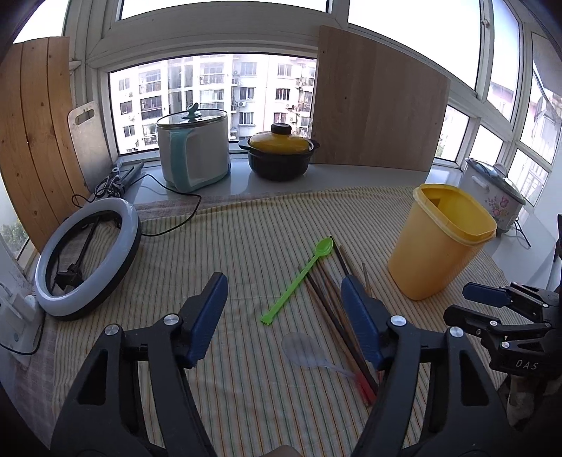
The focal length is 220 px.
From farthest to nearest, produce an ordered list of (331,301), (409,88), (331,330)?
(409,88)
(331,301)
(331,330)

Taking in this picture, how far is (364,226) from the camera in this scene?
0.390 metres

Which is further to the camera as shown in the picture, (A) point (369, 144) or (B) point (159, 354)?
(A) point (369, 144)

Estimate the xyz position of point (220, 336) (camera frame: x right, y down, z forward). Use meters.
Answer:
(-0.069, 0.129, 0.214)

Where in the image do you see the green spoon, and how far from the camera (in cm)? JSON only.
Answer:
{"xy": [299, 281], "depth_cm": 27.9}

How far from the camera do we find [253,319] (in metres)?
0.237

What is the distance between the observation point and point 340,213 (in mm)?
417

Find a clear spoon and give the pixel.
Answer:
(305, 351)

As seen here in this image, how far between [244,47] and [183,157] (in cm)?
35.1

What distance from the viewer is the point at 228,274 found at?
284 mm

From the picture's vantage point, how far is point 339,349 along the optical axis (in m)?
0.214

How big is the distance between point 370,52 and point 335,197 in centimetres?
43.5

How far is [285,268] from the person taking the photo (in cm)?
30.3

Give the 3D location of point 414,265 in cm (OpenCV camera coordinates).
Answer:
(17.7, 5.6, 24.7)

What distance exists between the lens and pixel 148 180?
46.1 centimetres

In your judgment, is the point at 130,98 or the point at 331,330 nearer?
the point at 331,330

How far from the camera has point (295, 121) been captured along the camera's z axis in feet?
2.057

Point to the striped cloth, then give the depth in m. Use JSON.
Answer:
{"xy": [210, 253], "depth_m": 0.308}

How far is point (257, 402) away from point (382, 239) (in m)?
0.327

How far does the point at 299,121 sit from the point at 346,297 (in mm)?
636
